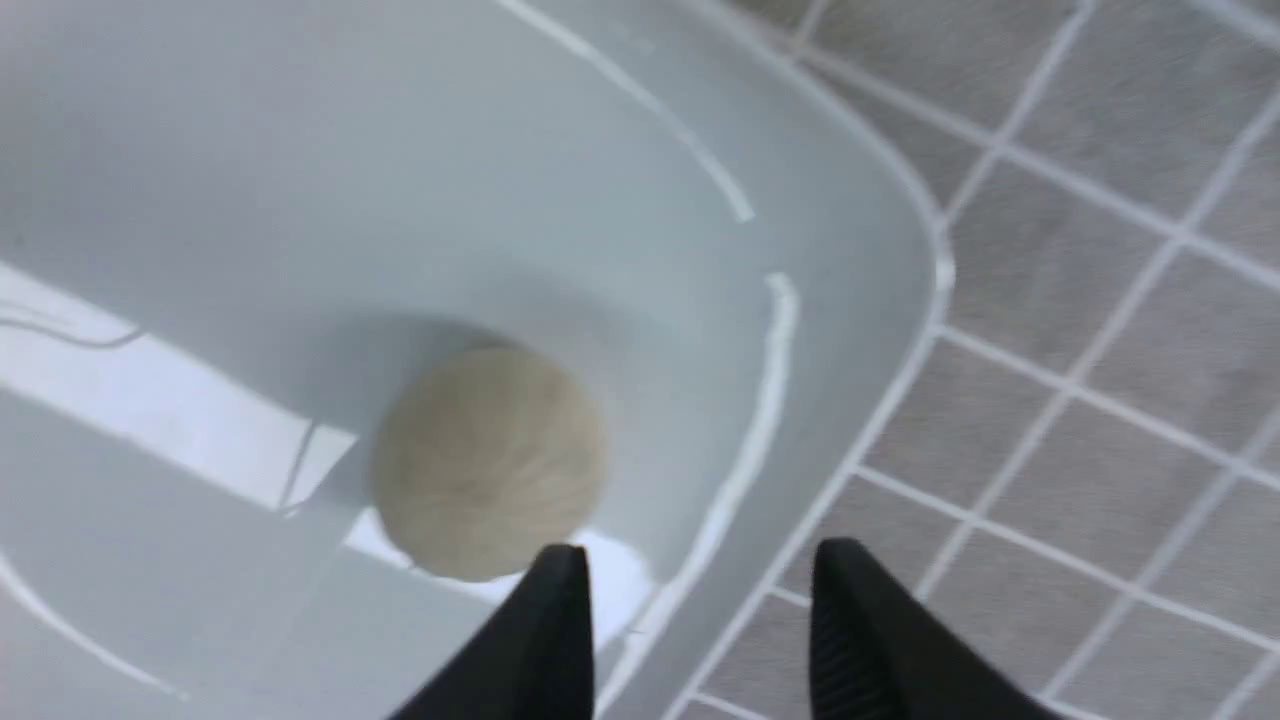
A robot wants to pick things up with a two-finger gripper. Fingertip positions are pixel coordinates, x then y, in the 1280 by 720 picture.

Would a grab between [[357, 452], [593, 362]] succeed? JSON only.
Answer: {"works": true}

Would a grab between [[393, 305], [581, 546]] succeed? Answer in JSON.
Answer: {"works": true}

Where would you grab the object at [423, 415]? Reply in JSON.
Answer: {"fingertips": [[353, 375], [641, 496]]}

